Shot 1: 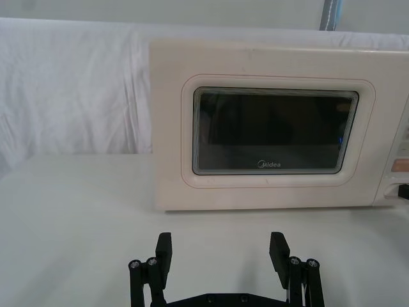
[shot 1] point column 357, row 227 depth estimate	378 mm
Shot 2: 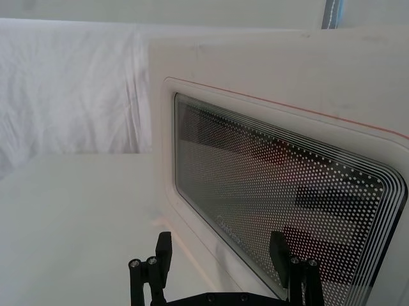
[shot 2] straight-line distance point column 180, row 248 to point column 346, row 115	270 mm
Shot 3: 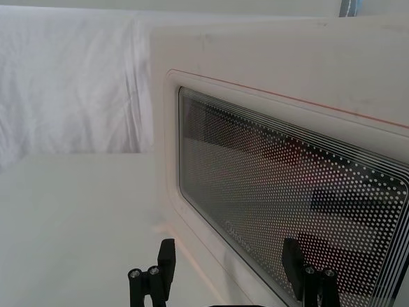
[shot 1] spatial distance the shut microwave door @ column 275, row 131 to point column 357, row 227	196 mm
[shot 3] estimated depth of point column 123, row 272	311 mm
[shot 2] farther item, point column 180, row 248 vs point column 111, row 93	Point column 111, row 93
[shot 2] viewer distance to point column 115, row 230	360 mm
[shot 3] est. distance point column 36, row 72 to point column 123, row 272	514 mm
